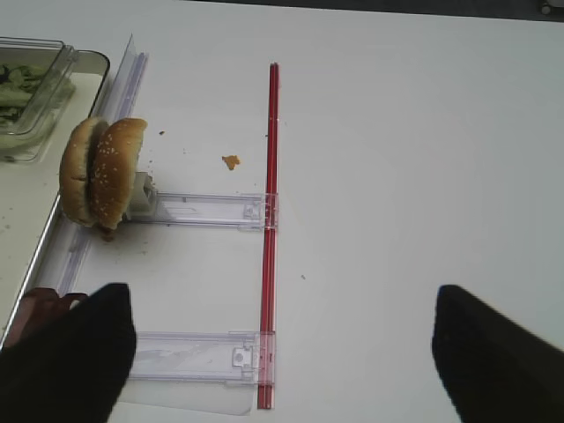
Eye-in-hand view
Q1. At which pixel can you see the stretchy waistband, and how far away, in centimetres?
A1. Not in view.

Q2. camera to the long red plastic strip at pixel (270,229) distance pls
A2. 39.9cm.

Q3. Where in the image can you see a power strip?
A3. Not found.

